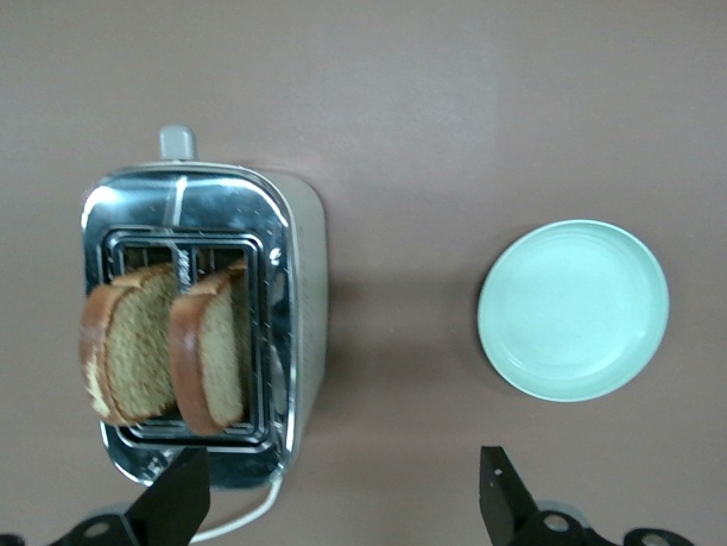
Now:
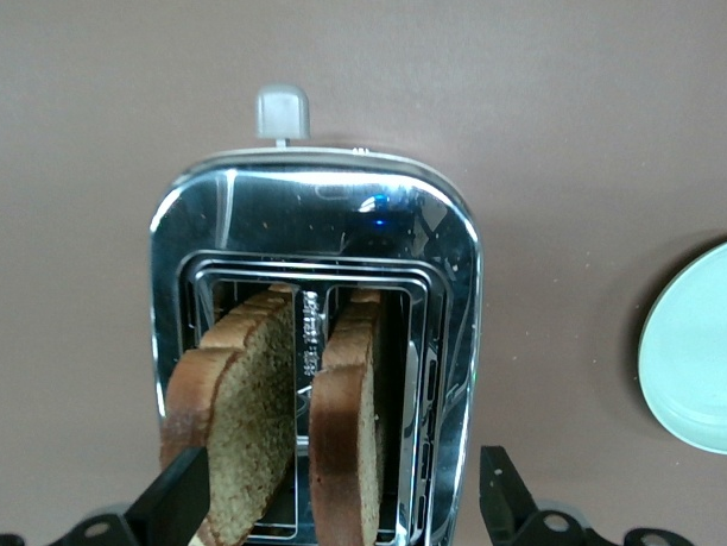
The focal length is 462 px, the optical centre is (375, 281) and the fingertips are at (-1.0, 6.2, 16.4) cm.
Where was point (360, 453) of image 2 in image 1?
[200, 340]
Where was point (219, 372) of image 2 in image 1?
[118, 295]
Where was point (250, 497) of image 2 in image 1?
[148, 393]
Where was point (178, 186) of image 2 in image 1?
[100, 185]
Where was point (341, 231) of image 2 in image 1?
[199, 212]
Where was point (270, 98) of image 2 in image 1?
[168, 133]
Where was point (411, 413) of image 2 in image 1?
[252, 331]
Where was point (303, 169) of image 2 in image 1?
[175, 174]
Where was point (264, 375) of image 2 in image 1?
[160, 312]
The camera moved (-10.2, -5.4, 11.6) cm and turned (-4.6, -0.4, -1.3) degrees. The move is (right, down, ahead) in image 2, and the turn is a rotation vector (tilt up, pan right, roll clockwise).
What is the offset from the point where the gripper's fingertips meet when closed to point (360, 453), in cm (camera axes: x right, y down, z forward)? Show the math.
Same point in image 1: (200, 340)
Lens distortion: small
Without the rotation = (200, 340) rotated by (4.6, 0.4, 1.3) degrees = (204, 299)
Disparity in x = 204 - 360 = -156 px
Pixels from centre = 204 - 375 = -171 px
Depth = (focal length × move right - pixels from centre × move ahead) / disparity = (462 × (-10.2) - (-171) × 11.6) / (-156) = (-4712.4 - (-1983.6)) / (-156) = -2728.8 / (-156) = 17.5 cm
Right of the camera = (x - centre x) × depth / focal length = (360 - 375) × 17.5 / 462 = -0.6 cm
Down from the camera = (y - centre y) × depth / focal length = (453 - 281) × 17.5 / 462 = 6.5 cm
Offset = (right, down, depth) - fingertips = (-0.6, 6.5, 17.5) - (-1.0, 6.2, 16.4) = (0.4, 0.3, 1.1) cm
Would the fingertips close on that exact spot? maybe
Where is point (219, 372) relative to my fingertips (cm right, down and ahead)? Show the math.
Same point in image 1: (118, 295)
Lens distortion: small
Without the rotation = (118, 295) rotated by (4.6, 0.4, 1.3) degrees = (122, 252)
Disparity in y = 252 - 372 = -120 px
Pixels from centre = 252 - 281 = -29 px
Depth = (focal length × move down - pixels from centre × move ahead) / disparity = (462 × (-5.4) - (-29) × 11.6) / (-120) = (-2494.8 - (-336.4)) / (-120) = -2158.4 / (-120) = 18.0 cm
Right of the camera = (x - centre x) × depth / focal length = (219 - 375) × 18.0 / 462 = -6.1 cm
Down from the camera = (y - centre y) × depth / focal length = (372 - 281) × 18.0 / 462 = 3.5 cm
Offset = (right, down, depth) - fingertips = (-6.1, 3.5, 18.0) - (-1.0, 6.2, 16.4) = (-5.1, -2.7, 1.6) cm
Would the fingertips close on that exact spot? no
